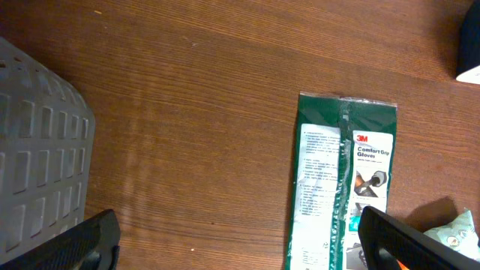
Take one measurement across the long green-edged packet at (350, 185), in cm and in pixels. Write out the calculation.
Actual size ≈ 13.0 cm
Edge pixels: (293, 181), (388, 189)
Size in the image = √((388 − 293)² + (189 − 181)²) = 95 px
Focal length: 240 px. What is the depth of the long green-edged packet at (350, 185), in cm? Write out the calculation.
Distance from the camera = focal length × actual size / size in the image = 240 × 13.0 / 95 = 32.8 cm
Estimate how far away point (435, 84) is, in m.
0.36
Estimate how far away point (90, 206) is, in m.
0.30
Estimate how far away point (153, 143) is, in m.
0.31
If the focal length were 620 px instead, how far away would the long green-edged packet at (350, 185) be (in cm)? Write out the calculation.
Distance from the camera = focal length × actual size / size in the image = 620 × 13.0 / 95 = 84.8 cm
